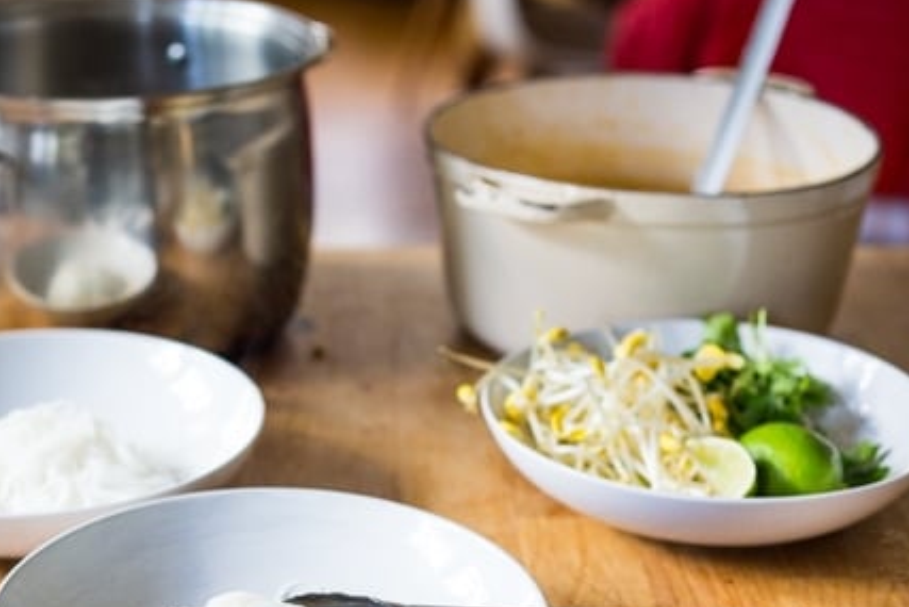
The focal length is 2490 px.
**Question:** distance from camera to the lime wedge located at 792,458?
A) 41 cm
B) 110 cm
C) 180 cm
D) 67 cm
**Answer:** B)

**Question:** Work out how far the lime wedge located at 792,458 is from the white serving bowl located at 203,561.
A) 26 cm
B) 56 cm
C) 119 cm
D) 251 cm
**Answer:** A)

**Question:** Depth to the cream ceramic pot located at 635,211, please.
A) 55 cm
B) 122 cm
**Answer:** B)

